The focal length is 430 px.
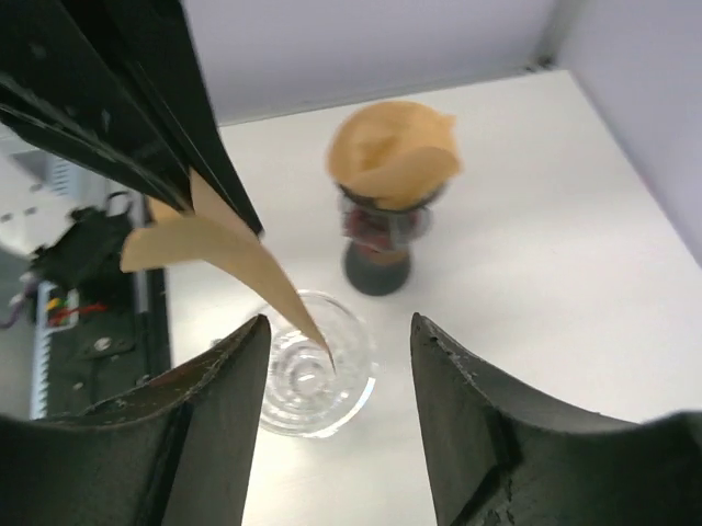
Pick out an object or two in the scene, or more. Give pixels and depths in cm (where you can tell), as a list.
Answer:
- dripper (312, 379)
- filter (221, 247): 12.3 cm
- dark-footed stand (380, 263): 49.1 cm

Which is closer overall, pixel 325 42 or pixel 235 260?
pixel 235 260

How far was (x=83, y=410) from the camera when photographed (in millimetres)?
480

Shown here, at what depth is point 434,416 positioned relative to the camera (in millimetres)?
112

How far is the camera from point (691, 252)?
0.594m

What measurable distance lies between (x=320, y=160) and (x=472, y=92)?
0.292 meters

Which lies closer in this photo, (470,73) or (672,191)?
(672,191)

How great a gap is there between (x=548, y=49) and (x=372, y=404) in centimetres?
70.8

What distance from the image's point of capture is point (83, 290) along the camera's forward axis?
1.730ft

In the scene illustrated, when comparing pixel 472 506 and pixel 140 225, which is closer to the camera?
pixel 472 506

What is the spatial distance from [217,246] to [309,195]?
50.7cm

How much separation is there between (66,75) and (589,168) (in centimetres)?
71.6

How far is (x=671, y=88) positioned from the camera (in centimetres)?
57.7

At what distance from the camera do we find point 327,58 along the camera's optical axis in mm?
702

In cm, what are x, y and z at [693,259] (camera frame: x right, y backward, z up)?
(47.1, -58.3, 1.0)

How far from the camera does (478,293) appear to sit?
55.8 cm

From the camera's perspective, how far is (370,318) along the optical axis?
541mm

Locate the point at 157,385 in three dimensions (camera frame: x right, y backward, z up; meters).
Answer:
(-0.039, -0.086, -0.024)
